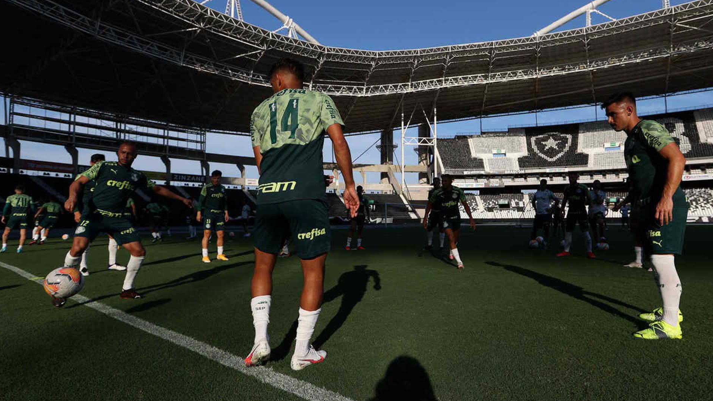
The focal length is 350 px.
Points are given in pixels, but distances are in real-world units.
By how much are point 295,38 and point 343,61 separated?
4389mm

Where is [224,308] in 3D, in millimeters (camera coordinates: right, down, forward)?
(-1409, 1156, 3735)

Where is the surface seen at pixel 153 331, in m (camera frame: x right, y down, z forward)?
(-1.74, 1.13, 2.99)

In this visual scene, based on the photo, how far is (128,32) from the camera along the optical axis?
22.3 metres

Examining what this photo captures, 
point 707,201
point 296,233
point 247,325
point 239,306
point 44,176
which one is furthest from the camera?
point 707,201

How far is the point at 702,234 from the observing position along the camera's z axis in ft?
48.0

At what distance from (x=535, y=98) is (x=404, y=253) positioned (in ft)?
122

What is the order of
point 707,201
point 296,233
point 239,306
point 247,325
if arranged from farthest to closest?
point 707,201 > point 239,306 > point 247,325 > point 296,233

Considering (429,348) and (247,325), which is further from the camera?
(247,325)

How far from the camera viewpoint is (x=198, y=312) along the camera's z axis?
3.60 metres

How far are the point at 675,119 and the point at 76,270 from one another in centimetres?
5456

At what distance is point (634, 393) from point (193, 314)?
3536 millimetres

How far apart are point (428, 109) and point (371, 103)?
7.78 metres

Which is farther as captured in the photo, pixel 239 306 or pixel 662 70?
pixel 662 70

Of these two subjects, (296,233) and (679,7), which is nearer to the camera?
(296,233)

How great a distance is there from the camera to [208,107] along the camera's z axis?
115 ft

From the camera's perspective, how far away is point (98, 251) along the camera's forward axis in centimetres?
1002

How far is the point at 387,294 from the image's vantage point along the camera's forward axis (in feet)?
14.4

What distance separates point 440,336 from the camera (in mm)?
2799

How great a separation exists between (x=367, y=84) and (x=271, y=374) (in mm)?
34742

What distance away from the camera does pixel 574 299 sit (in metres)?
4.05

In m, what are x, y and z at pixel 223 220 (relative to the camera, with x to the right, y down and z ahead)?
(-3.27, 0.50, 8.60)

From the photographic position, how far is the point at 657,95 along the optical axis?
38.3m
